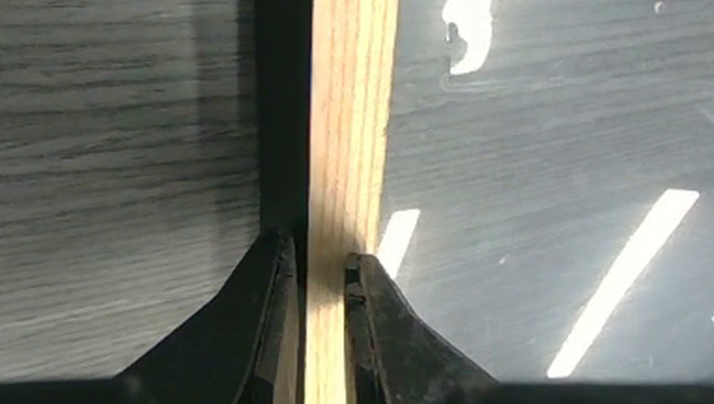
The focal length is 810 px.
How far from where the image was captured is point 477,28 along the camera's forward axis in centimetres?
16.0

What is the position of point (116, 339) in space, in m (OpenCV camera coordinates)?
(-0.048, 0.027, 0.160)

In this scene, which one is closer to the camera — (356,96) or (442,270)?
(356,96)

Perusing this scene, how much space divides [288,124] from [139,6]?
3.3cm

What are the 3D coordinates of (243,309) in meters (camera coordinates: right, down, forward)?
(-0.015, 0.014, 0.107)

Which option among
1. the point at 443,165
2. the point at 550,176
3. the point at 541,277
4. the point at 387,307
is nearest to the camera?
the point at 387,307

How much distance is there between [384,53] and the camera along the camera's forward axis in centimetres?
13.8

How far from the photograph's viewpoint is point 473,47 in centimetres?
16.3

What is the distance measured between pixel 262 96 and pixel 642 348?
205 mm

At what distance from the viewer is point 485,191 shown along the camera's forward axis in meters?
0.193

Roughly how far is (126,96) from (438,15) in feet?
0.199

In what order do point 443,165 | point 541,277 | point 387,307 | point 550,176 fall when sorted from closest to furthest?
1. point 387,307
2. point 443,165
3. point 550,176
4. point 541,277

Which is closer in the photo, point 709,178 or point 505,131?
point 505,131

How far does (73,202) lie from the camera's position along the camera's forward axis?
137 millimetres

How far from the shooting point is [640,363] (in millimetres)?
300

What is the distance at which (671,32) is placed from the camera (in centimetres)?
19.4

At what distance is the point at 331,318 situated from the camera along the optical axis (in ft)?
0.522

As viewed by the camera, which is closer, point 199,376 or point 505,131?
point 199,376

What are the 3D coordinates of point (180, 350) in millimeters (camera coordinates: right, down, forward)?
(-20, 17, 93)

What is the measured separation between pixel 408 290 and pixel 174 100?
0.288 ft

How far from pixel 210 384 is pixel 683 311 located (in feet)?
0.820

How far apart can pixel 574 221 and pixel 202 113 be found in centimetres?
12.0

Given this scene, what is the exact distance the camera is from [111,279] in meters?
0.151
